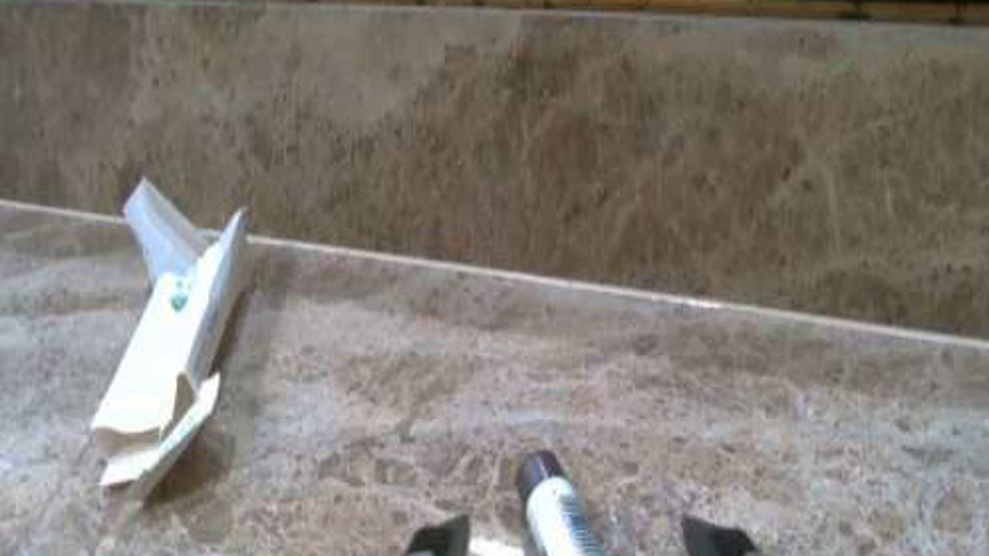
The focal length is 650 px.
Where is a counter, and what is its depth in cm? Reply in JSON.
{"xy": [858, 445], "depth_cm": 30.0}
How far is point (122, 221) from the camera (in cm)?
49.3
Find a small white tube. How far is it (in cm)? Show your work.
Location: (568, 543)
Opposite edges: (537, 555), (593, 529)
Size in the image = sqrt((593 - 537)^2 + (555 - 529)^2) = 62 px
Real size ≈ 2.3 cm
Depth = focal length * real size / size in the image = 650 * 2.3 / 62 = 24.1 cm
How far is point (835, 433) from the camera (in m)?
0.306
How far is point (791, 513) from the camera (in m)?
0.276
